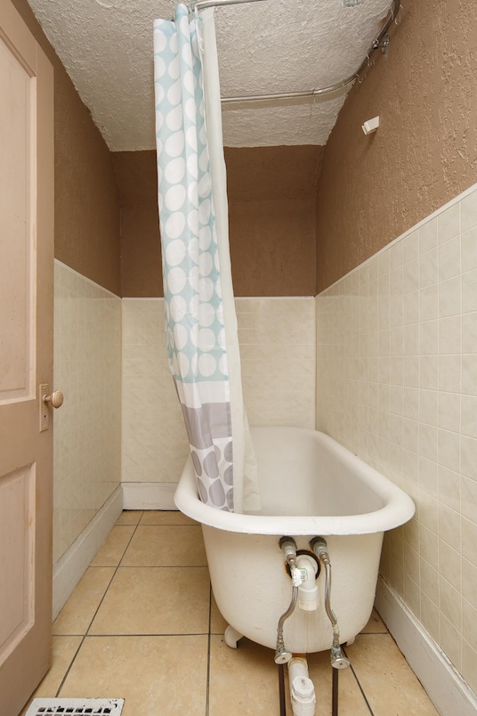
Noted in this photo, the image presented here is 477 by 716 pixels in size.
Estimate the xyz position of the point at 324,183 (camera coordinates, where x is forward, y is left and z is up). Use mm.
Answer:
(2119, -505, 1015)

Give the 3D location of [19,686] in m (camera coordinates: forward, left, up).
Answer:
(0.92, 0.56, -0.84)

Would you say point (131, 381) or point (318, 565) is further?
point (131, 381)

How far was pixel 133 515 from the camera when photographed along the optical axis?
87.2 inches

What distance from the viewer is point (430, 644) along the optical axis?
963mm

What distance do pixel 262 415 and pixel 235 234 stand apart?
1190 mm

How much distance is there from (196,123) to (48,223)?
518 millimetres

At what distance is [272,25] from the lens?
1297 millimetres

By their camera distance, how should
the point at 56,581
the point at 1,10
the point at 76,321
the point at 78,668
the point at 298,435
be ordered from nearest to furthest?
1. the point at 1,10
2. the point at 78,668
3. the point at 56,581
4. the point at 76,321
5. the point at 298,435

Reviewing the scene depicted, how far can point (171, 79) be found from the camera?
3.56ft

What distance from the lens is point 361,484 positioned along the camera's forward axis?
127cm

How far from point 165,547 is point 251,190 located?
6.92ft

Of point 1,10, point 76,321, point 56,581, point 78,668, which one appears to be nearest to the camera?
point 1,10

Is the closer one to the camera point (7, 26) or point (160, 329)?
point (7, 26)

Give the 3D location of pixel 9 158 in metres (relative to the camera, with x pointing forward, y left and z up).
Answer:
(0.93, 0.57, 0.50)

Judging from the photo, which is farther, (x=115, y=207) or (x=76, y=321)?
(x=115, y=207)

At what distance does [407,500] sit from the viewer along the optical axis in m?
0.99

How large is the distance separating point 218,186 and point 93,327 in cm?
110

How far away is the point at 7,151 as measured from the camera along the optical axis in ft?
3.02

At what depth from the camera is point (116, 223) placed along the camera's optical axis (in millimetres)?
2284

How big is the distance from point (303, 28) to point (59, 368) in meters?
1.54

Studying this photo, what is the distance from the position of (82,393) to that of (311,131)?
1777 mm

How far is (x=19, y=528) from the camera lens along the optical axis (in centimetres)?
95
